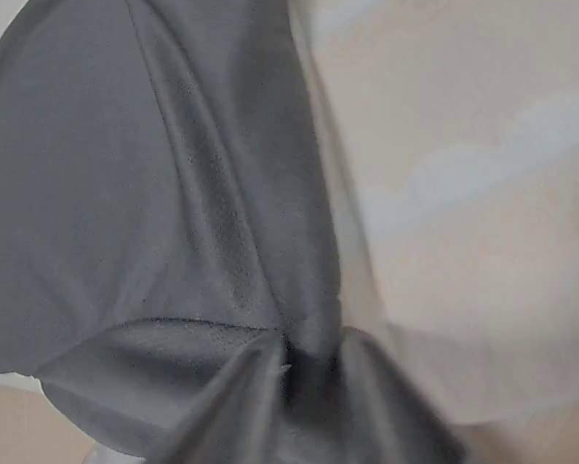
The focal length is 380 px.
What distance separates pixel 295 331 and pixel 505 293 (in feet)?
0.227

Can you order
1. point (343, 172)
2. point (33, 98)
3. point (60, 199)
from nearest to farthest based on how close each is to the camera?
point (343, 172), point (60, 199), point (33, 98)

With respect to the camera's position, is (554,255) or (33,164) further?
(33,164)

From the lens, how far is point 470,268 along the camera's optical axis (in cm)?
8.9

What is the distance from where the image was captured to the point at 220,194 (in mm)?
153

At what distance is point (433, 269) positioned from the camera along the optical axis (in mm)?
94

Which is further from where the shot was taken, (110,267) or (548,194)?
(110,267)

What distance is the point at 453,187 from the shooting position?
9.2 cm

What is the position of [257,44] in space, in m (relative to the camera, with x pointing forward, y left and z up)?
(0.145, 0.014, 0.078)

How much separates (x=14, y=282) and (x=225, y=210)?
8.30 inches

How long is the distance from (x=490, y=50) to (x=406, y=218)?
54 millimetres

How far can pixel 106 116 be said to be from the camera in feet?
0.734

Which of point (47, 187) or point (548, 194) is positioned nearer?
point (548, 194)

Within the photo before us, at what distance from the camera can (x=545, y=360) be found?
0.272 feet

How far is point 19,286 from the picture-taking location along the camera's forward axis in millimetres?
245

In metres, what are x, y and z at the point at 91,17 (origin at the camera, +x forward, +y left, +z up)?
(0.266, 0.174, 0.174)

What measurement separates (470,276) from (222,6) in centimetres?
15.4

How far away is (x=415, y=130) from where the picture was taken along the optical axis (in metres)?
0.099

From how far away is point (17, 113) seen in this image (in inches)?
12.82

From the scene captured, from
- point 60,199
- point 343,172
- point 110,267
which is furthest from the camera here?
point 60,199

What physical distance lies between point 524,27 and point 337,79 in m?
0.060

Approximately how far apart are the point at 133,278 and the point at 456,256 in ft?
0.465

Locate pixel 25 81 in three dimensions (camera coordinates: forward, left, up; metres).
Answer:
(0.298, 0.258, 0.131)
